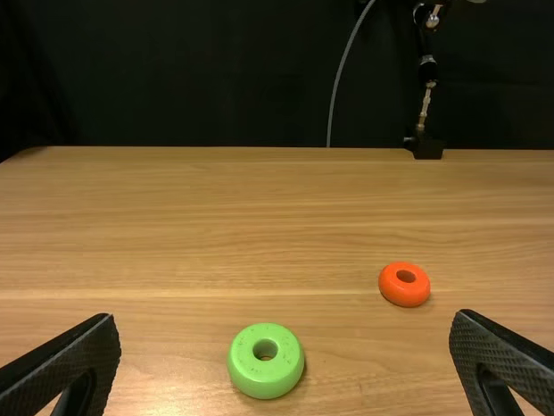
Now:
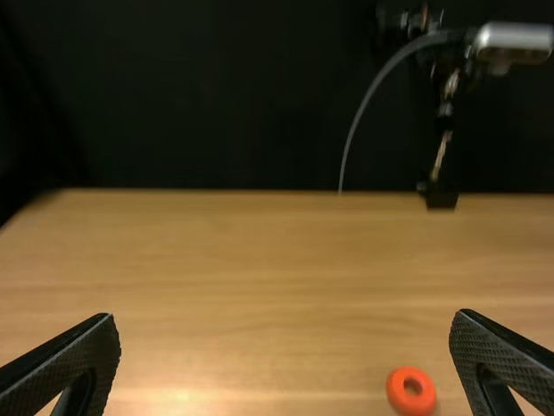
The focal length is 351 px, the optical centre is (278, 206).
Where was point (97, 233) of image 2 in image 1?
[82, 176]
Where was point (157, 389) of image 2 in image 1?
[140, 289]
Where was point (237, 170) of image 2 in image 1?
[226, 133]
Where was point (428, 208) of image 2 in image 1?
[416, 158]
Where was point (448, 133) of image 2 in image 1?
[431, 82]
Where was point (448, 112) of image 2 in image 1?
[431, 60]
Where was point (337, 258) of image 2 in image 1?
[326, 191]
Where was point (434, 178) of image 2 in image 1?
[420, 128]
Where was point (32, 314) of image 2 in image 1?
[11, 235]
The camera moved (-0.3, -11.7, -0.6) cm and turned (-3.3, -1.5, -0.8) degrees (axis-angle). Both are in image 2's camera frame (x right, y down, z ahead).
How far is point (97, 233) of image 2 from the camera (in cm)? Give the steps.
In image 1: (82, 176)
Lens distortion: small
With the camera's turn undone = (82, 176) rotated by (3.3, 1.5, 0.8) degrees = (93, 153)
Shift in y = 153 - 233 = -80 px
Pixels from centre = 153 - 206 = -53 px
Depth = (focal length × move down - pixels from centre × move ahead) / shift = (351 × (-11.7) - (-53) × (-0.6)) / (-80) = (-4106.7 - 31.8) / (-80) = -4138.5 / (-80) = 51.7 cm
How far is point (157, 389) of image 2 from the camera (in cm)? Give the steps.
In image 1: (140, 289)
Lens distortion: small
With the camera's turn undone = (140, 289) rotated by (3.3, 1.5, 0.8) degrees = (151, 265)
Shift in y = 265 - 389 = -124 px
Pixels from centre = 265 - 206 = 59 px
Depth = (focal length × move down - pixels from centre × move ahead) / shift = (351 × (-11.7) - 59 × (-0.6)) / (-124) = (-4106.7 - (-35.4)) / (-124) = -4071.3 / (-124) = 32.8 cm
